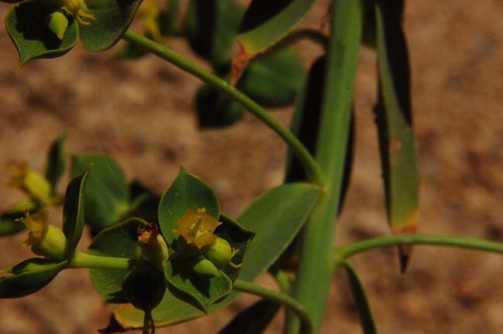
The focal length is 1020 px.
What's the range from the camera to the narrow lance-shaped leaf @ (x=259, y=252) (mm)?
I'd estimate 107 mm.
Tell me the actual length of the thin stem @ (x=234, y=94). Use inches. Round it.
Around 1 in, longest side.
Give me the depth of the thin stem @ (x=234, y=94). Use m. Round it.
Roughly 0.10 m.
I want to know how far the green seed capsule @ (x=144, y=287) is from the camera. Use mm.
83 mm.
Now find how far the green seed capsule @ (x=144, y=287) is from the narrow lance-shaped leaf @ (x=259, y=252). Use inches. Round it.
Around 1 in, point to point.
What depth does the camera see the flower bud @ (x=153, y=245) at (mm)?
82 mm from the camera.
